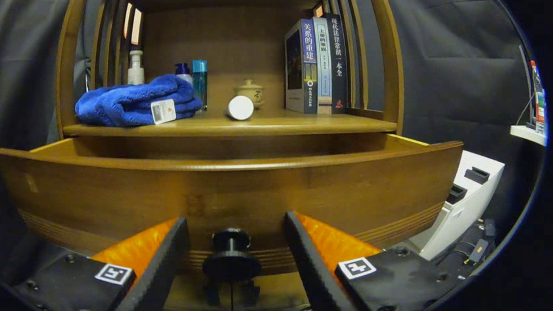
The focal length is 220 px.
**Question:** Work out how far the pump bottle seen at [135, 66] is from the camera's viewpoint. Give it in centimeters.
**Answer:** 44 cm

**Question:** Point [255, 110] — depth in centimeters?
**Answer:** 53 cm

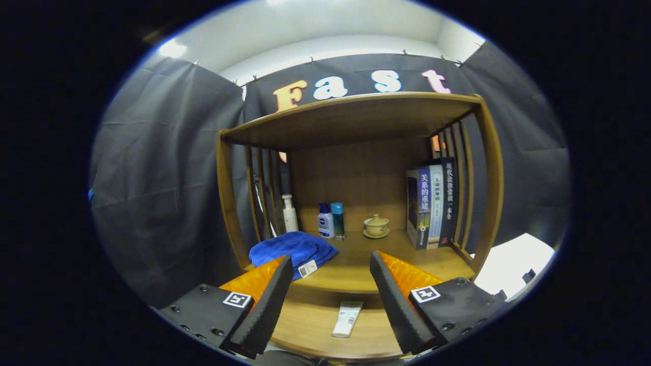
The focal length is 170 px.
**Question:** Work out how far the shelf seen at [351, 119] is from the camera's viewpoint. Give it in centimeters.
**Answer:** 35 cm

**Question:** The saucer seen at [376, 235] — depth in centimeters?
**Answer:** 54 cm

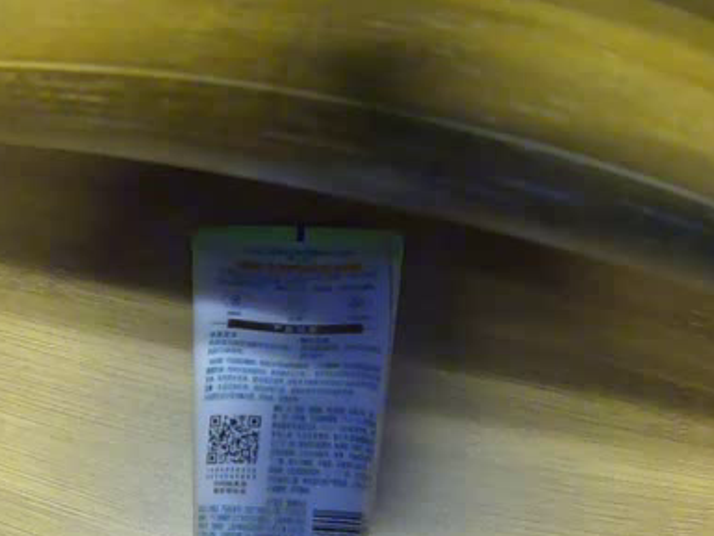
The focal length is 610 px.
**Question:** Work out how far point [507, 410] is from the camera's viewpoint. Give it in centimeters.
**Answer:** 17 cm

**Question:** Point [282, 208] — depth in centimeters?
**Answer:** 18 cm

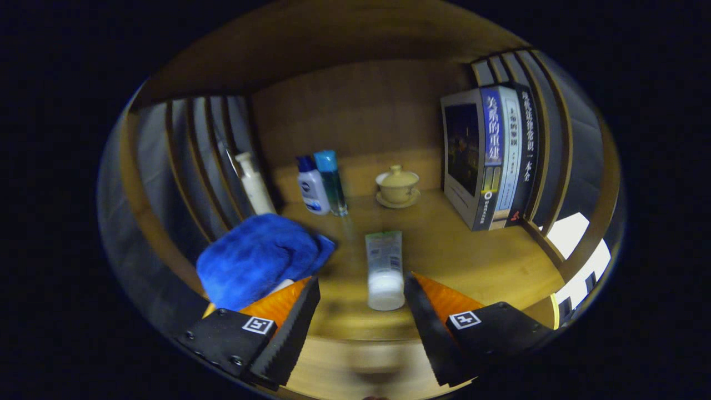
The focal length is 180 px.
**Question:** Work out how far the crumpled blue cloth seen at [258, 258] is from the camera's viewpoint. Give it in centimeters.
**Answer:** 19 cm

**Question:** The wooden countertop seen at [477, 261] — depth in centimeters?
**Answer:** 21 cm

